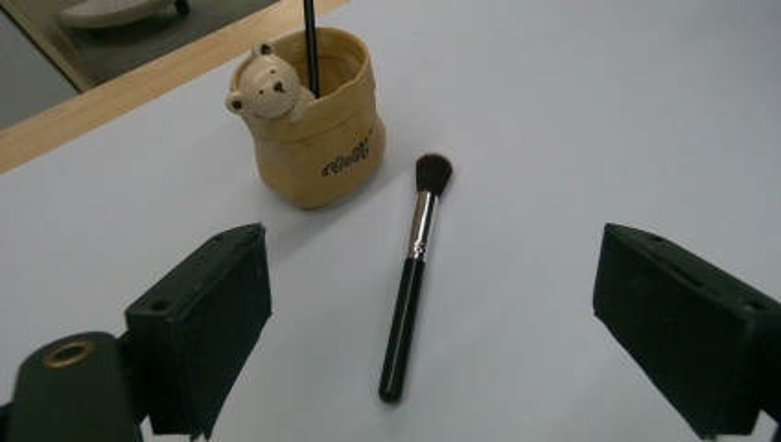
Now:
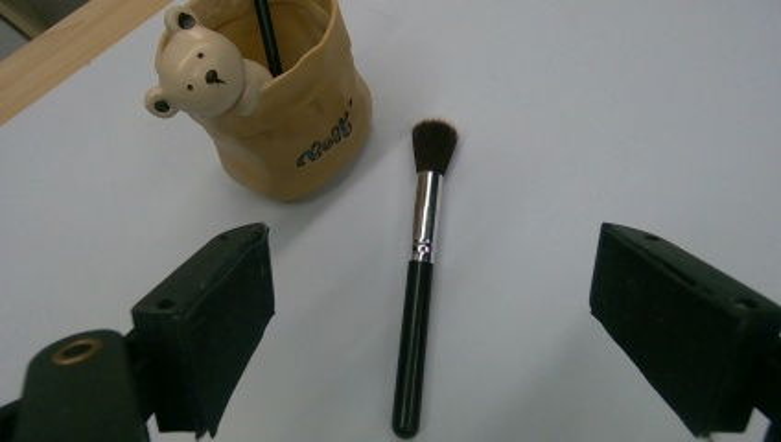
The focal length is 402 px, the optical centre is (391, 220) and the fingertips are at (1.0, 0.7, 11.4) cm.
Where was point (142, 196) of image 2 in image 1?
[186, 198]
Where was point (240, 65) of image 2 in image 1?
[297, 84]
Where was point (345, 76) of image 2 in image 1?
[368, 109]
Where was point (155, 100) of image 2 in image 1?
[233, 100]
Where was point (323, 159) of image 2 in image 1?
[343, 173]
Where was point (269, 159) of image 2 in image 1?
[302, 165]
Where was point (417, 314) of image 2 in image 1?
[409, 299]
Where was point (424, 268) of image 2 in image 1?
[417, 265]
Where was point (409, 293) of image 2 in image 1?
[404, 283]
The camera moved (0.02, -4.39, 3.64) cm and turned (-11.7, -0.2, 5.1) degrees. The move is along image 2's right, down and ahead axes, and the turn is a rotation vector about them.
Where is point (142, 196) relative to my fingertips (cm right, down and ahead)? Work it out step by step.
Same point in image 1: (186, 198)
Lens distortion: small
Corrected for the turn = (186, 198) rotated by (11.7, 0.2, -5.1) degrees = (177, 133)
Parallax in y = 133 − 196 = -63 px
Pixels from centre = 133 − 220 = -87 px
Depth = (focal length × move down − pixels from centre × move ahead) / parallax = (402 × (-4.39) − (-87) × 3.64) / (-63) = (-1764.78 − (-316.68)) / (-63) = -1448.1 / (-63) = 23.0 cm
Right of the camera = (x − centre x) × depth / focal length = (142 − 391) × 23.0 / 402 = -14.2 cm
Down from the camera = (y − centre y) × depth / focal length = (196 − 220) × 23.0 / 402 = -1.4 cm
Offset = (right, down, depth) − fingertips = (-14.2, -1.4, 23.0) − (1.0, 0.7, 11.4) = (-15.2, -2.1, 11.6) cm
Between the fingers? no
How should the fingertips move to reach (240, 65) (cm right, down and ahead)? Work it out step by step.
Same point in image 1: (297, 84)
Lens distortion: small
Corrected for the turn = (297, 84) rotated by (11.7, 0.2, -5.1) degrees = (273, -5)
Parallax in y = -5 − 65 = -70 px
Pixels from centre = -5 − 220 = -225 px
Depth = (focal length × move down − pixels from centre × move ahead) / parallax = (402 × (-4.39) − (-225) × 3.64) / (-70) = (-1764.78 − (-819)) / (-70) = -945.78 / (-70) = 13.5 cm
Right of the camera = (x − centre x) × depth / focal length = (240 − 391) × 13.5 / 402 = -5.1 cm
Down from the camera = (y − centre y) × depth / focal length = (65 − 220) × 13.5 / 402 = -5.2 cm
Offset = (right, down, depth) − fingertips = (-5.1, -5.2, 13.5) − (1.0, 0.7, 11.4) = (-6.1, -5.9, 2.1) cm
Between the fingers? no
